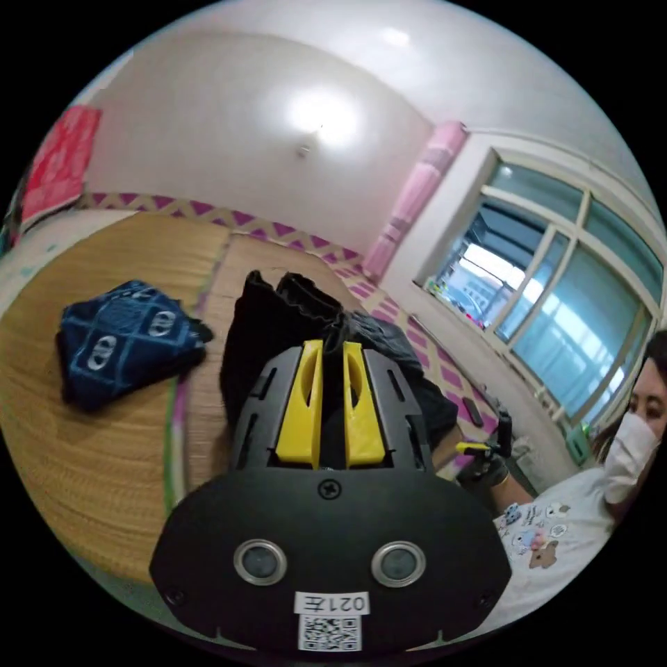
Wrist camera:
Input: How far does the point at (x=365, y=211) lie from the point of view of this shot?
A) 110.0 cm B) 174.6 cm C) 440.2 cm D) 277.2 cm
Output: B) 174.6 cm
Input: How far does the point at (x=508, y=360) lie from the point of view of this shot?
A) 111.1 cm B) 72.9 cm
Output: A) 111.1 cm
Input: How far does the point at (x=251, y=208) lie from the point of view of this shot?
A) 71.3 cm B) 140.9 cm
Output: B) 140.9 cm
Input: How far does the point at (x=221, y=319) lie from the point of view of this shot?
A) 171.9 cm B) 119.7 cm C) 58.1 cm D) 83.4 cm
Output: C) 58.1 cm
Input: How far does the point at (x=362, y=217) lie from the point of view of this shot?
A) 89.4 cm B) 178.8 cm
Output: B) 178.8 cm
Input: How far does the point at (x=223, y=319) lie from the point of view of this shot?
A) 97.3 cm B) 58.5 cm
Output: B) 58.5 cm
